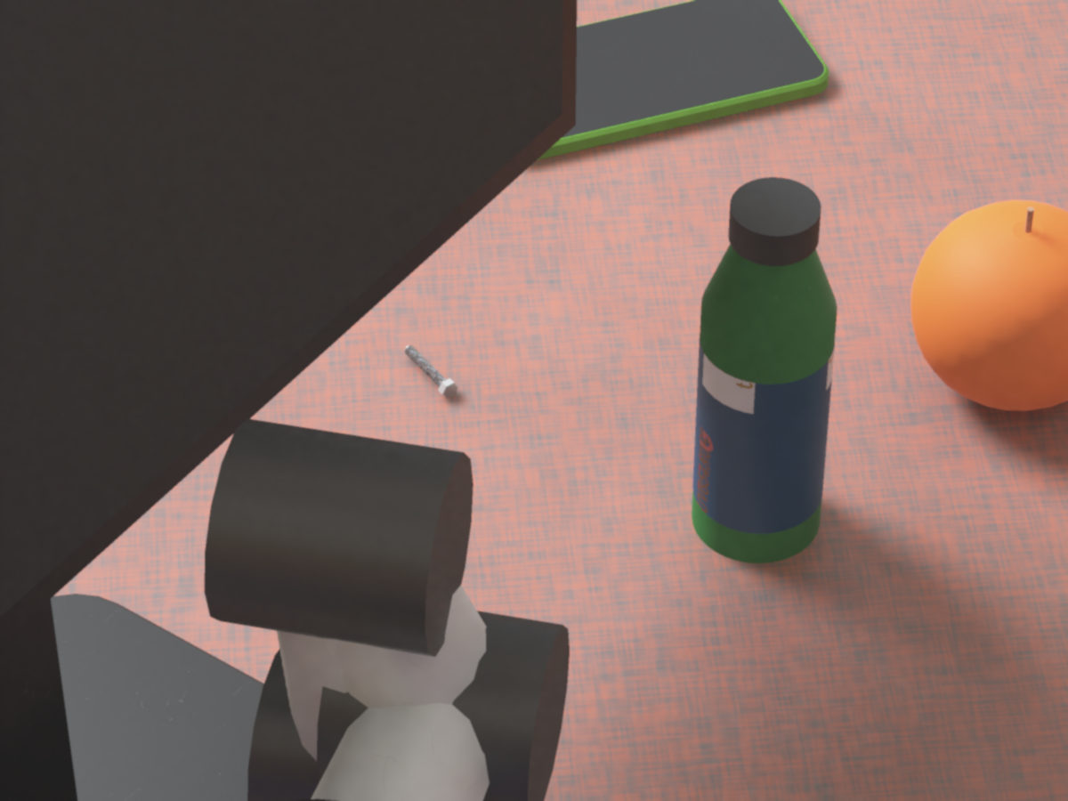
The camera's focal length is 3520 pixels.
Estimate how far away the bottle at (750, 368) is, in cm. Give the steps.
Physical size ~ 4.5 cm
Edges: (697, 365), (831, 375)
Size in the image = sqrt((831 - 697)**2 + (375 - 365)**2) = 134 px
Depth = focal length * physical size / size in the image = 3520 * 4.5 / 134 = 118.2 cm
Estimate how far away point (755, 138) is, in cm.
141.1
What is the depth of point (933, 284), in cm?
126.6
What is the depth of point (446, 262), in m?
1.356
